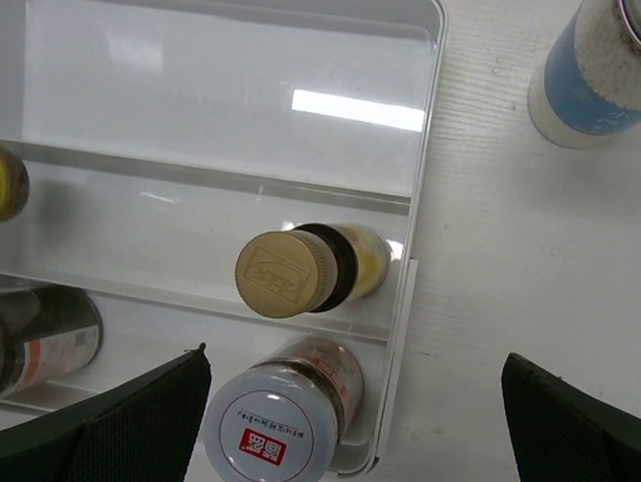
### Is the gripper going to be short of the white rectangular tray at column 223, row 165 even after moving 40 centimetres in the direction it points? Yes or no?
No

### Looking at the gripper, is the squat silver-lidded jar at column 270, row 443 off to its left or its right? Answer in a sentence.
The lateral correction needed for the squat silver-lidded jar at column 270, row 443 is to the left.

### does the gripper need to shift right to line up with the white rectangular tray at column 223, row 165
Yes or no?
No

